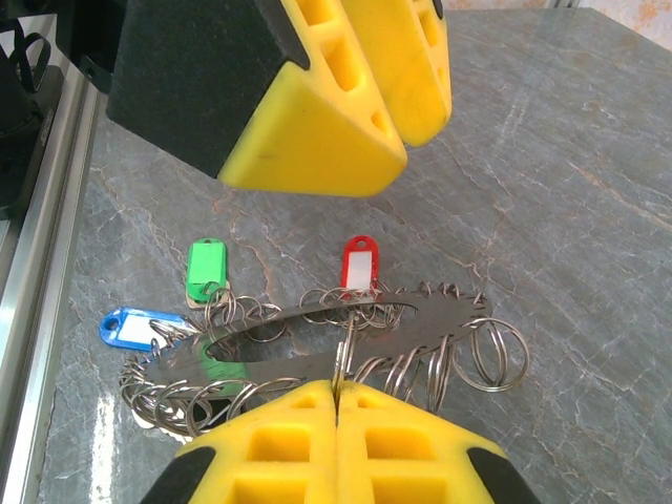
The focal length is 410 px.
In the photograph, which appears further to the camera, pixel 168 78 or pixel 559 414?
pixel 559 414

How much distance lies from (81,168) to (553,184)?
37.0 centimetres

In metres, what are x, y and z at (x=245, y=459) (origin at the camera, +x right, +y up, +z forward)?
(-0.014, -0.032, 0.062)

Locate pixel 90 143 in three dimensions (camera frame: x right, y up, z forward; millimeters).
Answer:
(-201, 85, 328)

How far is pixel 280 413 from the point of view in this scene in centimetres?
7.5

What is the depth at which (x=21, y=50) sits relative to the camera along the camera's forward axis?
312mm

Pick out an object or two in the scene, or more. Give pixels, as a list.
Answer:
- keyring (441, 315)

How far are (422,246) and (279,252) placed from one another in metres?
0.10

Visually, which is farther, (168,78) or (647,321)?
(647,321)

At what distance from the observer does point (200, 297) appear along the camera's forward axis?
9.11 inches

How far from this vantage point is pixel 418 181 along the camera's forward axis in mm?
323

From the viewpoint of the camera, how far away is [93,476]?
0.567 feet

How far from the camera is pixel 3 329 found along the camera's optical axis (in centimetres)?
21.5

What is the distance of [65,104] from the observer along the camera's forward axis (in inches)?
13.89

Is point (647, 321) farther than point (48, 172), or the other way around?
point (48, 172)

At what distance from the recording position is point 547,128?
0.39m

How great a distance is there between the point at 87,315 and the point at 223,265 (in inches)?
3.02

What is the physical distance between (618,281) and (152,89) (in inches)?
11.59
